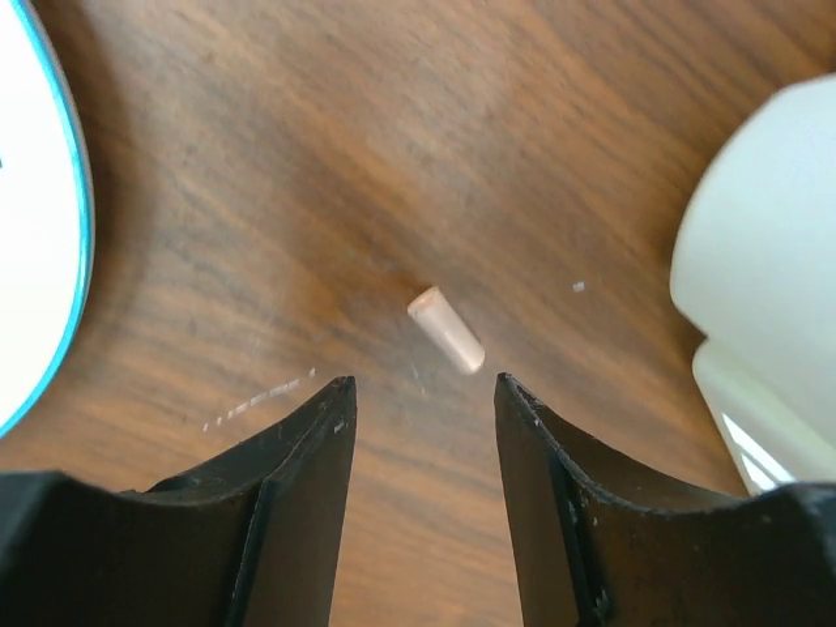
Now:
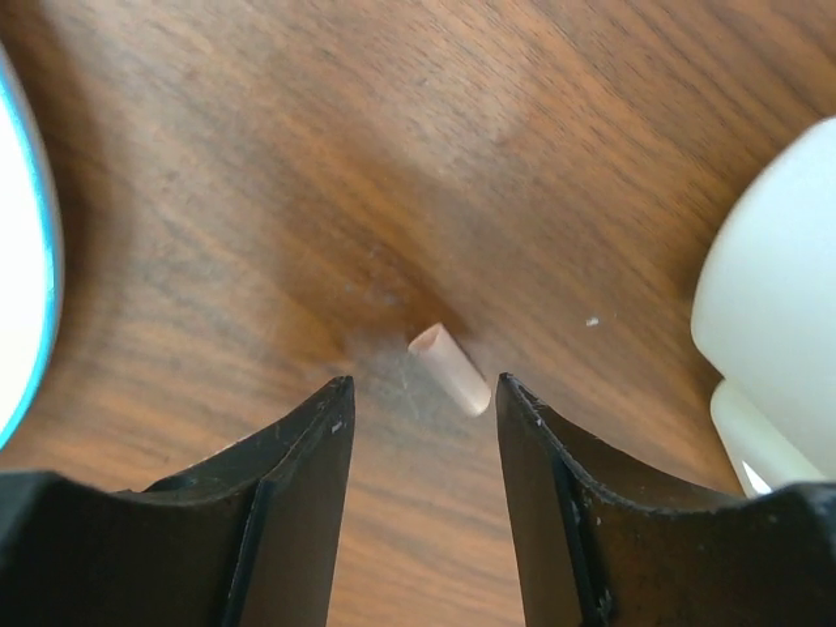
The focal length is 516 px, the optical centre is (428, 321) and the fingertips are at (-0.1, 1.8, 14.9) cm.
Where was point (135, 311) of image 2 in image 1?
[157, 276]
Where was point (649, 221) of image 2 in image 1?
[628, 190]
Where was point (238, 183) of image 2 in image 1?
[250, 156]
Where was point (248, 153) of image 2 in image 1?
[260, 128]
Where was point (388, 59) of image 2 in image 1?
[384, 42]
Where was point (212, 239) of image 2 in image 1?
[227, 208]
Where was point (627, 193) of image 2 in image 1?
[606, 164]
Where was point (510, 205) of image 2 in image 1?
[498, 175]
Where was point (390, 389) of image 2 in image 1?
[391, 350]
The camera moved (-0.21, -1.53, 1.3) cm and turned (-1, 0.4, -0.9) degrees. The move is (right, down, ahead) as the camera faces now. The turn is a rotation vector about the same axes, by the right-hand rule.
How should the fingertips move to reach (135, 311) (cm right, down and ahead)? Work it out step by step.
Same point in image 1: (157, 276)
Lens distortion: small
Without the rotation = (157, 276) rotated by (1, -0.4, 0.9) degrees = (153, 262)
Parallax in y = 262 − 311 = -49 px
Pixels from centre = 262 − 321 = -59 px
Depth = (focal length × move down − pixels from centre × move ahead) ÷ parallax = (516 × (-1.53) − (-59) × 1.3) ÷ (-49) = (-789.48 − (-76.7)) ÷ (-49) = -712.78 ÷ (-49) = 14.5 cm
Right of the camera = (x − centre x) × depth ÷ focal length = (135 − 428) × 14.5 ÷ 516 = -8.2 cm
Down from the camera = (y − centre y) × depth ÷ focal length = (311 − 321) × 14.5 ÷ 516 = -0.3 cm
Offset = (right, down, depth) − fingertips = (-8.2, -0.3, 14.5) − (-0.1, 1.8, 14.9) = (-8.1, -2.1, -0.4) cm
Between the fingers? no
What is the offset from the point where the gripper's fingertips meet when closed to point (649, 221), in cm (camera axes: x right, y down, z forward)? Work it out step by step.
Same point in image 1: (628, 190)
Lens distortion: small
Without the rotation = (628, 190) rotated by (1, -0.4, 0.9) degrees = (627, 184)
Parallax in y = 184 − 221 = -37 px
Pixels from centre = 184 − 321 = -137 px
Depth = (focal length × move down − pixels from centre × move ahead) ÷ parallax = (516 × (-1.53) − (-137) × 1.3) ÷ (-37) = (-789.48 − (-178.1)) ÷ (-37) = -611.38 ÷ (-37) = 16.5 cm
Right of the camera = (x − centre x) × depth ÷ focal length = (649 − 428) × 16.5 ÷ 516 = 7.1 cm
Down from the camera = (y − centre y) × depth ÷ focal length = (221 − 321) × 16.5 ÷ 516 = -3.2 cm
Offset = (right, down, depth) − fingertips = (7.1, -3.2, 16.5) − (-0.1, 1.8, 14.9) = (7.2, -5.0, 1.6) cm
Between the fingers? no
